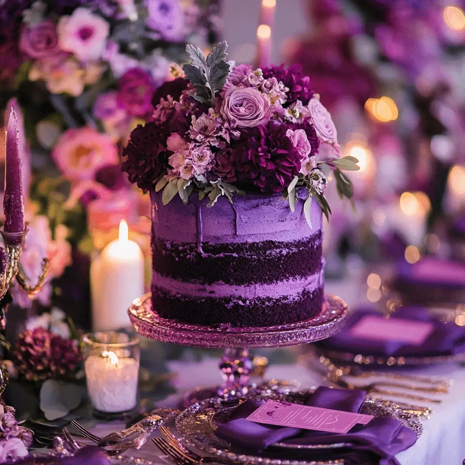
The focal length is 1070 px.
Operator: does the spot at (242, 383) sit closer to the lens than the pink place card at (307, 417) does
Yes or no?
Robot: No.
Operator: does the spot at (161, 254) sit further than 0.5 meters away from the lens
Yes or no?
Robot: Yes.
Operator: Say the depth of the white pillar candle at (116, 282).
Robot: 117.7 centimeters or so.
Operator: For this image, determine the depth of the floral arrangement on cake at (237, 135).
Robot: It's roughly 93.7 centimeters from the lens.
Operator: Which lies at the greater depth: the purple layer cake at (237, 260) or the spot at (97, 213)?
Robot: The spot at (97, 213), by depth.
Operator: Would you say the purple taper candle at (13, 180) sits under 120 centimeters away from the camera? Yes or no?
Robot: Yes.
